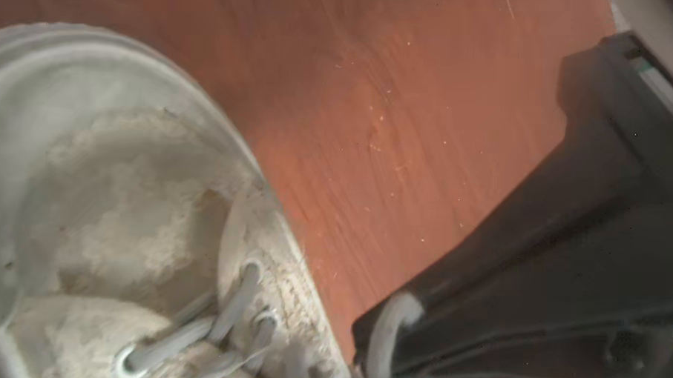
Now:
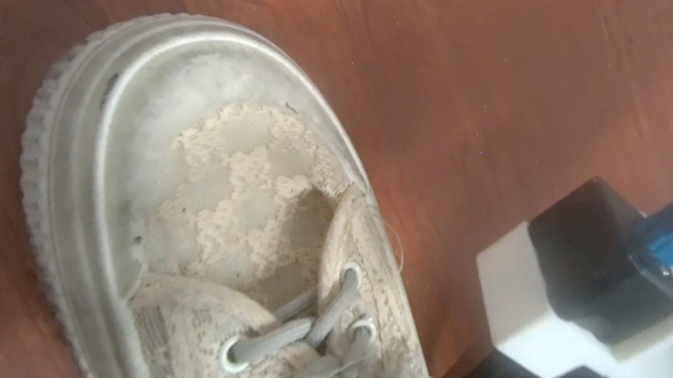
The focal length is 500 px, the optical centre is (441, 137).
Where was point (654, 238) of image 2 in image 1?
moved
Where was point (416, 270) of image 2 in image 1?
[321, 258]
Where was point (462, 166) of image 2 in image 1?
[366, 151]
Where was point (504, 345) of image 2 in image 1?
moved
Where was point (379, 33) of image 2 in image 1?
[269, 23]
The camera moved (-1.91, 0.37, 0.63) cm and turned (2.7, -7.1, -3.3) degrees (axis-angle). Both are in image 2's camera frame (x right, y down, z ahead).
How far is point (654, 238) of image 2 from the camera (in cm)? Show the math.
Same point in image 1: it moved, so can't triangulate
Estimated depth: about 14.6 cm
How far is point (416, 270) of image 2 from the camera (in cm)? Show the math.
Same point in image 1: (321, 258)
Lens distortion: small, but non-square pixels can throw off triangulation
Estimated depth: about 23.5 cm
